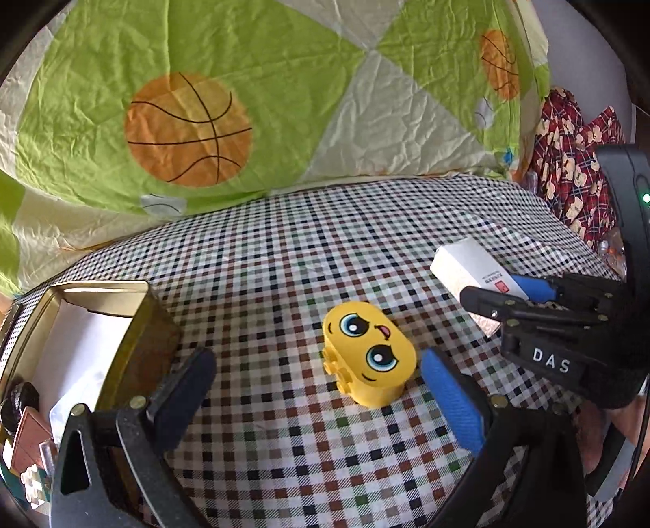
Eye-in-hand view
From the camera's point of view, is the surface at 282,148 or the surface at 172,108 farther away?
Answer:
The surface at 282,148
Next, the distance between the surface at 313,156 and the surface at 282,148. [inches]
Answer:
1.8 inches
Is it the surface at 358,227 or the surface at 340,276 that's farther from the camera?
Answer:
The surface at 358,227
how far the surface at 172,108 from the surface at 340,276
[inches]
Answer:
10.5 inches
